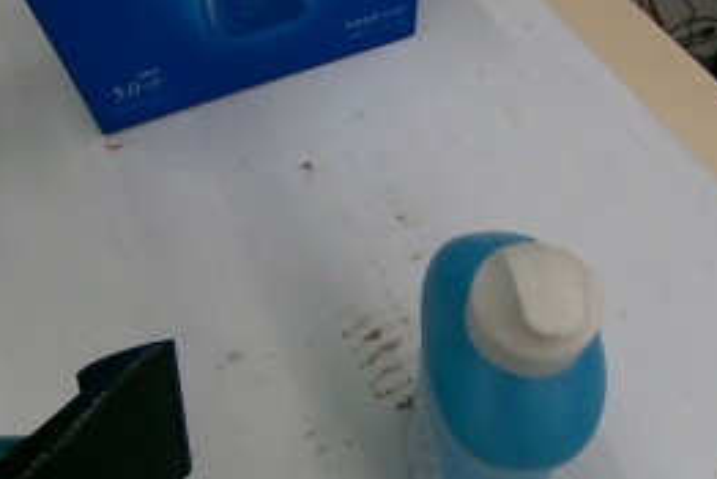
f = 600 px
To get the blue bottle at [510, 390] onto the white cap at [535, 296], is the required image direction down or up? up
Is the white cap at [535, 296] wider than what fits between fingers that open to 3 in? No
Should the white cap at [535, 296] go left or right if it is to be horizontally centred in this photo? left
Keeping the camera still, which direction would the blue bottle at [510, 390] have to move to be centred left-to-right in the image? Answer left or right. left
